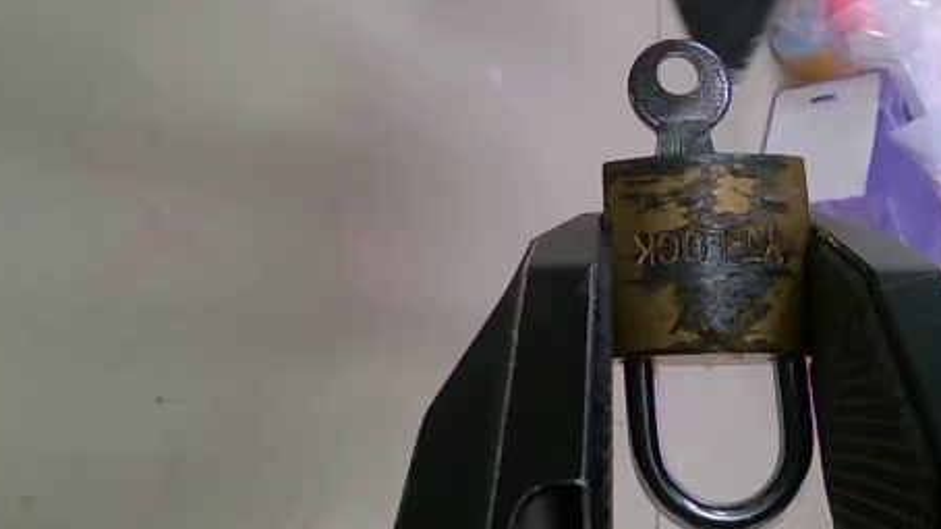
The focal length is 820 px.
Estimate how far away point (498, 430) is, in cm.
6.4
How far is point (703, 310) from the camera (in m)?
0.090
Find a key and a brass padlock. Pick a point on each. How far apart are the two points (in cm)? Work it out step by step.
Key: pixel (678, 96), depth: about 10.5 cm
Brass padlock: pixel (703, 256), depth: about 9.2 cm
Difference in the image plane: about 1.9 cm
Depth difference = 10.5 - 9.2 = 1.3 cm
Distance = sqrt(difference in the image plane^2 + depth difference^2) = sqrt(1.9^2 + 1.3^2) = 2.3 cm
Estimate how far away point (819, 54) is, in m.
0.429
